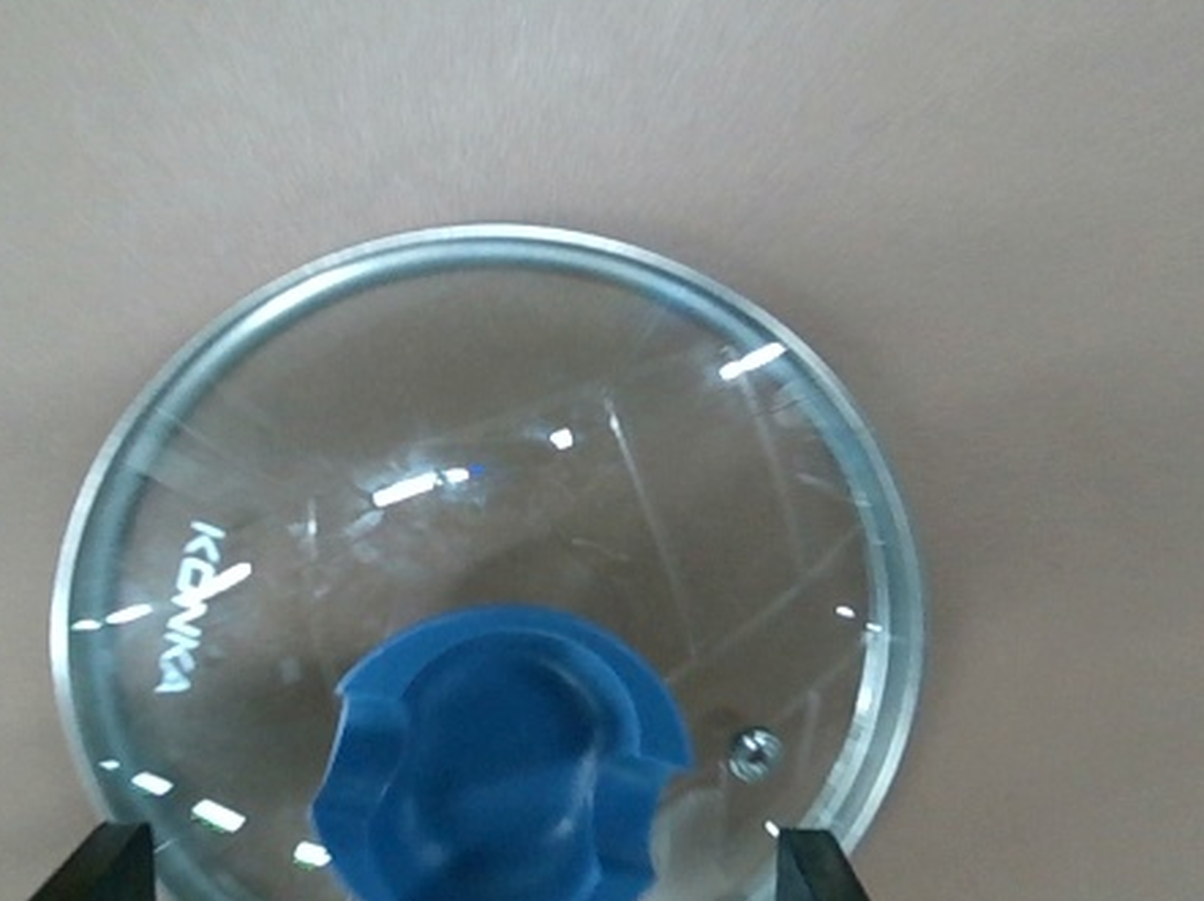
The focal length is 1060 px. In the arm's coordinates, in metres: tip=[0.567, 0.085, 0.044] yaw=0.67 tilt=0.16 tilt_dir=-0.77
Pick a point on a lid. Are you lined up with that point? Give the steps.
Lid: at (488, 589)
Where the gripper would land: (471, 828)
Offset right in the picture ≈ 0.002 m
Offset up in the picture ≈ 0.022 m
Picture right, in the arm's axes = (cos(yaw), sin(yaw)) = (cos(0.67), sin(0.67)) = (0.784, 0.621)
Picture up, in the arm's axes = (-sin(yaw), cos(yaw)) = (-0.621, 0.784)
Move = offset right · picture right + offset up · picture up = 0.002 · (0.784, 0.621) + 0.022 · (-0.621, 0.784) = (-0.012, 0.018) m
Goal = tip + move = (0.567, 0.085) + (-0.012, 0.018) = (0.555, 0.103) m
Distance to move = √((-0.012)² + 0.018²) = 0.022 m
Lined up (within 0.02 m)? 0.022 ≥ 0.02, so no
